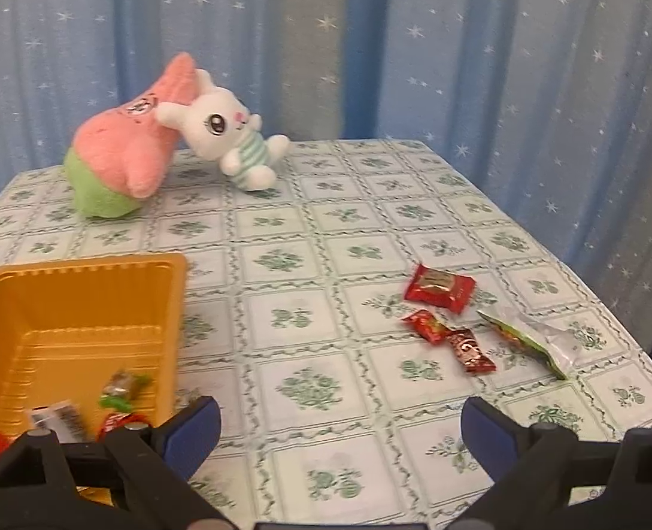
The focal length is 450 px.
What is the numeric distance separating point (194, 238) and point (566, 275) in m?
0.47

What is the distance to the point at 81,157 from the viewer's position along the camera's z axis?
50.2 cm

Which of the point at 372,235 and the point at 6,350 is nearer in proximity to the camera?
the point at 6,350

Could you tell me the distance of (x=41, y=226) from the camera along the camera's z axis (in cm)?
54.1

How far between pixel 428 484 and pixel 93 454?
0.888 ft

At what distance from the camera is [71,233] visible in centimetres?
52.8

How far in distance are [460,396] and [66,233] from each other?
518 millimetres

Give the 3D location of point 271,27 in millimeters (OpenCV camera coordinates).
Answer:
(-107, -459, 772)

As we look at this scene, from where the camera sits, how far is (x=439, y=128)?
2.904 feet

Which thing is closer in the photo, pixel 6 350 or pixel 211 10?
pixel 6 350

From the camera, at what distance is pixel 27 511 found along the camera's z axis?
54 millimetres

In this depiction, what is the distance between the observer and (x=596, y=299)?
47.9 centimetres

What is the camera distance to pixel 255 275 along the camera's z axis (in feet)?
1.55

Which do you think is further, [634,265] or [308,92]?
[634,265]

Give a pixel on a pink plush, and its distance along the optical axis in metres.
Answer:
[121, 167], 0.499 metres

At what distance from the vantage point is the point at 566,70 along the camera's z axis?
2.564ft

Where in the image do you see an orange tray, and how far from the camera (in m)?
(85, 269), 0.374 m

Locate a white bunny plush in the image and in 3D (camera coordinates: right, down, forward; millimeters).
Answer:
[229, 135], at (-129, -174, 571)

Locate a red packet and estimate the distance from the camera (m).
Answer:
(439, 287), 0.442 m

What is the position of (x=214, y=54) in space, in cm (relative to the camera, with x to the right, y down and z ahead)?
(-22.1, -41.6, 79.3)

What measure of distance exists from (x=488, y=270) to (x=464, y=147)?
524 mm
